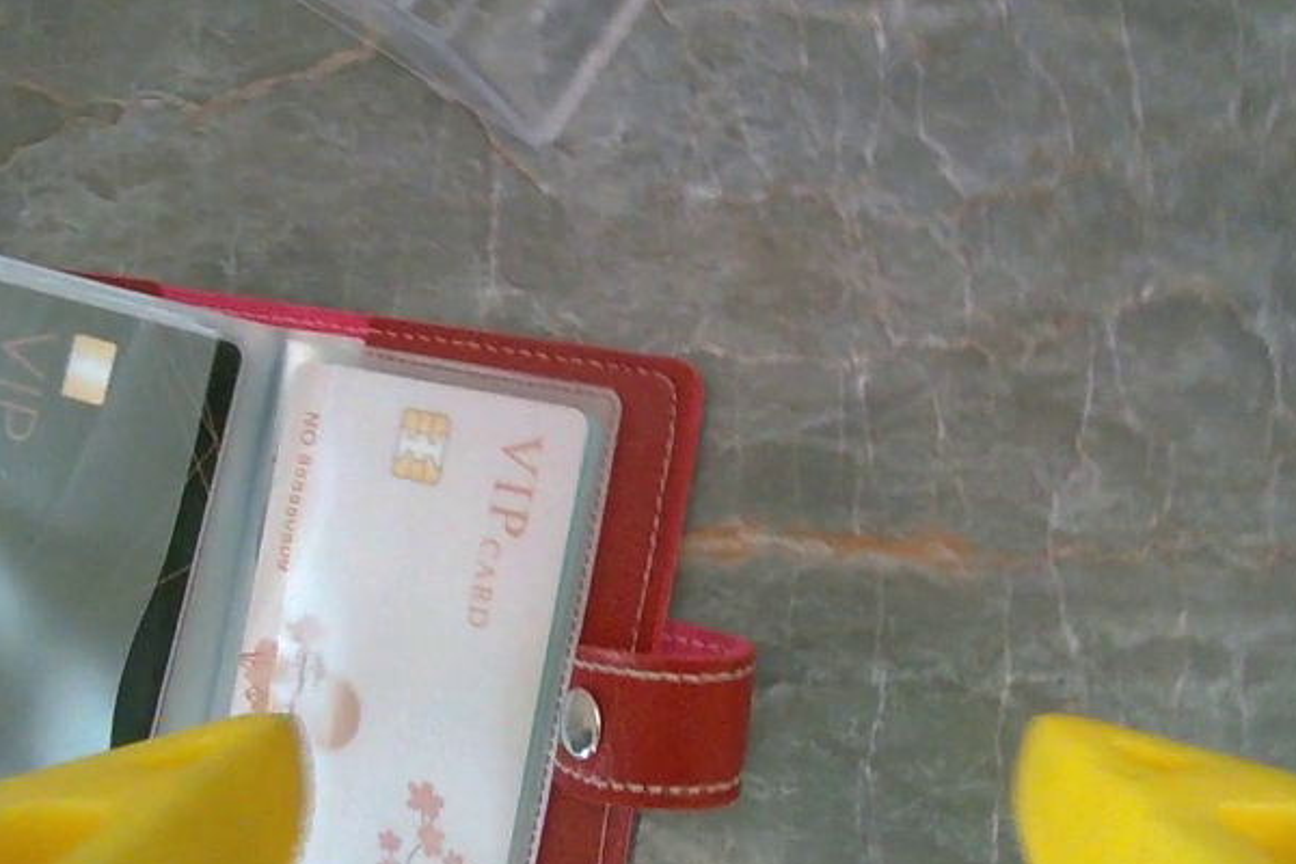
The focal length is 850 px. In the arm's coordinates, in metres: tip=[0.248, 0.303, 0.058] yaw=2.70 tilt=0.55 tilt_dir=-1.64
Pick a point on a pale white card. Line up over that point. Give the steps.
Pale white card: pixel (405, 618)
Where the gripper would land: (706, 695)
Offset right in the picture: about -0.048 m
Offset up in the picture: about 0.010 m
Picture right, in the arm's axes = (cos(yaw), sin(yaw)) = (cos(2.70), sin(2.70)) = (-0.904, 0.427)
Picture up, in the arm's axes = (-sin(yaw), cos(yaw)) = (-0.427, -0.904)
Move = offset right * picture right + offset up * picture up = -0.048 * (-0.904, 0.427) + 0.010 * (-0.427, -0.904) = (0.039, -0.030) m
Target = tip + move = (0.248, 0.303) + (0.039, -0.030) = (0.287, 0.273) m
Length of the move = sqrt(0.039^2 + (-0.030)^2) = 0.049 m
Already lined up (within 0.02 m)? 0.049 >= 0.02, so no
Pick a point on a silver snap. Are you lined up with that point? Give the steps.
Silver snap: pixel (582, 724)
Where the gripper would land: (706, 695)
Offset right in the picture: about -0.019 m
Offset up in the picture: about -0.005 m
Picture right, in the arm's axes = (cos(yaw), sin(yaw)) = (cos(2.70), sin(2.70)) = (-0.904, 0.427)
Picture up, in the arm's axes = (-sin(yaw), cos(yaw)) = (-0.427, -0.904)
Move = offset right * picture right + offset up * picture up = -0.019 * (-0.904, 0.427) + (-0.005) * (-0.427, -0.904) = (0.019, -0.004) m
Target = tip + move = (0.248, 0.303) + (0.019, -0.004) = (0.267, 0.299) m
Length of the move = sqrt(0.019^2 + (-0.004)^2) = 0.019 m
Lined up (within 0.02 m)? 0.019 < 0.02, so yes
